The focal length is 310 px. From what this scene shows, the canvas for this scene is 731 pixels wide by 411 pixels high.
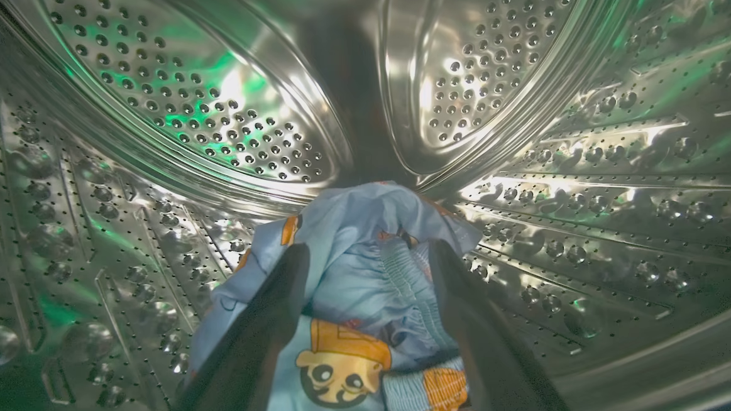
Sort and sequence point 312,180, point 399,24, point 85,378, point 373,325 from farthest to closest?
point 312,180, point 399,24, point 85,378, point 373,325

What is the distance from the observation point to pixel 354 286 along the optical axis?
153 mm

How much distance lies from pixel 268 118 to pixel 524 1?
0.263m

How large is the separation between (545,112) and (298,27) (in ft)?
0.821

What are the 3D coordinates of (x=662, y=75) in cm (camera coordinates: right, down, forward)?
(21.5, -9.3, 19.9)

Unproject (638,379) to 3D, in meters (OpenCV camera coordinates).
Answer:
(0.103, 0.066, 0.109)

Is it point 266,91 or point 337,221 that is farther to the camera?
point 266,91

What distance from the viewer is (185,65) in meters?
0.277

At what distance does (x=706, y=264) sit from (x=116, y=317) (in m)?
0.388

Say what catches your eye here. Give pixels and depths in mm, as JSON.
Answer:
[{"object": "clothes", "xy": [352, 301], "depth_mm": 149}, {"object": "drum", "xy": [196, 114], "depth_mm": 308}]

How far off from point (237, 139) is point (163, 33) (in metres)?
0.113

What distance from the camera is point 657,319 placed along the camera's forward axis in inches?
6.75

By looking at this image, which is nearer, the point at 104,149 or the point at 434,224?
the point at 434,224

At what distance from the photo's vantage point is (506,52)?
279 mm

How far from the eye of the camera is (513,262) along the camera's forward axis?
0.886 ft

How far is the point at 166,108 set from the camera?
299 millimetres

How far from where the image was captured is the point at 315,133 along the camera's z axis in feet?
1.068

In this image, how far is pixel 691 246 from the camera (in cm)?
17.0
